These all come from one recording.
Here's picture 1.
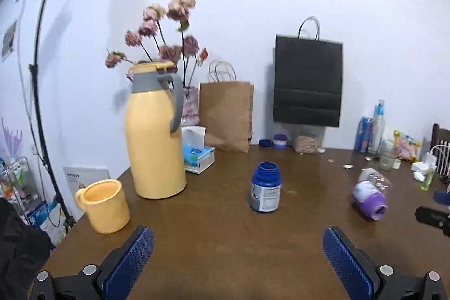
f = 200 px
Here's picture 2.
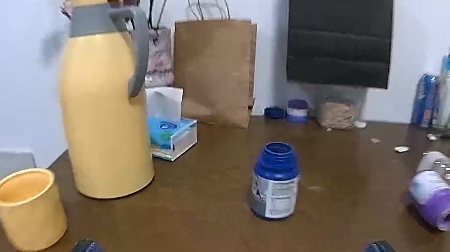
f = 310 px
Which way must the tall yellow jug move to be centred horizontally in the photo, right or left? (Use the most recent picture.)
Right
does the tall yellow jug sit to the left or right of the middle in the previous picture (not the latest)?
Left
